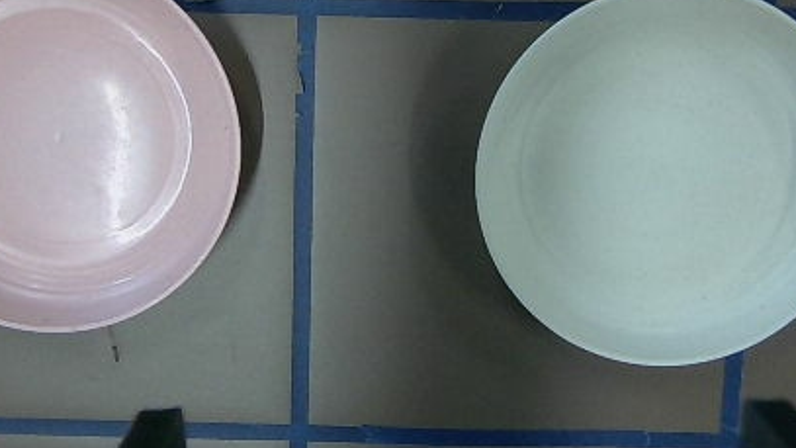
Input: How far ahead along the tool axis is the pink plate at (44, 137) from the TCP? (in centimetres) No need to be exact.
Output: Approx. 34cm.
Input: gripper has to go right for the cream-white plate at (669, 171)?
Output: yep
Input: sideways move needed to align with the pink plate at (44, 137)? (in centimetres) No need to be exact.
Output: That's 20cm left.
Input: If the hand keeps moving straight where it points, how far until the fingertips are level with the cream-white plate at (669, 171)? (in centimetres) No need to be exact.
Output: It's 33cm.
